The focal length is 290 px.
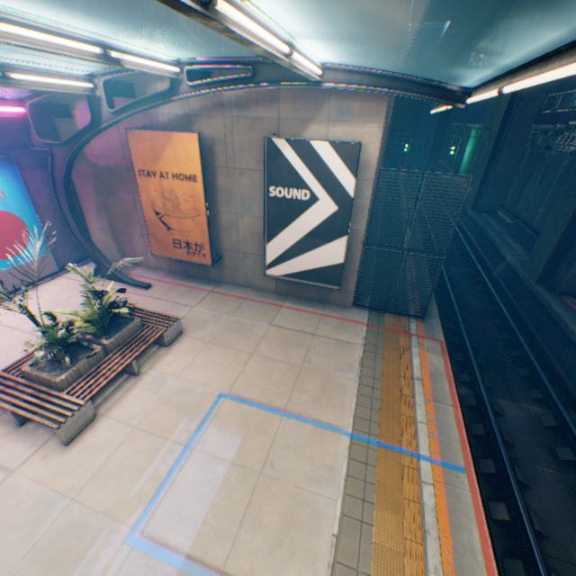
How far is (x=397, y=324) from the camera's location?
1002cm

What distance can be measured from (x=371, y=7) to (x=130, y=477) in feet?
37.4

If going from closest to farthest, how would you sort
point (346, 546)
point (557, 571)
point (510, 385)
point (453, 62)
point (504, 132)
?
point (346, 546) < point (557, 571) < point (510, 385) < point (504, 132) < point (453, 62)

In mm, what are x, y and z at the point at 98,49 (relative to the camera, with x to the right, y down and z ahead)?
(-3407, -4298, 5180)

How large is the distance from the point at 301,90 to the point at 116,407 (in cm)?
946

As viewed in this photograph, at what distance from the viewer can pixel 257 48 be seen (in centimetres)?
349

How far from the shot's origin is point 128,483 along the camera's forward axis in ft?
17.7

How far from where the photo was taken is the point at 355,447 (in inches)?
243

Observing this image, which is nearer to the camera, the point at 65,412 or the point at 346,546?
the point at 346,546

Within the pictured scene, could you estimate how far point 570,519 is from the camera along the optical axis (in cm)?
624

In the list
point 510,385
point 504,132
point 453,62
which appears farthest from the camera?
point 453,62

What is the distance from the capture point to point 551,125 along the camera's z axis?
19875mm

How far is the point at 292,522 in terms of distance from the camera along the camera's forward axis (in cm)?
497

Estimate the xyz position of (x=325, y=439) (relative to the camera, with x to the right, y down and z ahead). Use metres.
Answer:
(0.81, 3.31, 6.28)

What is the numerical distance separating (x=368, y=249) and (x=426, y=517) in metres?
7.06

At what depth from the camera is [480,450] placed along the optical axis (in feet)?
24.6

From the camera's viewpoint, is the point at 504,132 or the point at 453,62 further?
the point at 453,62

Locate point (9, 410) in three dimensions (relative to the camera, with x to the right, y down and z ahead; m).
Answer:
(-5.86, 2.58, 6.06)

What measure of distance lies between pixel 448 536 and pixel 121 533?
5.49 m

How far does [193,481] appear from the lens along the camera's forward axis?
17.9 ft

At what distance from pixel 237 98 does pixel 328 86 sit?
345 cm

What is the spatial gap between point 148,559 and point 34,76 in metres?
10.2

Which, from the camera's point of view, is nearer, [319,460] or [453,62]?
[319,460]
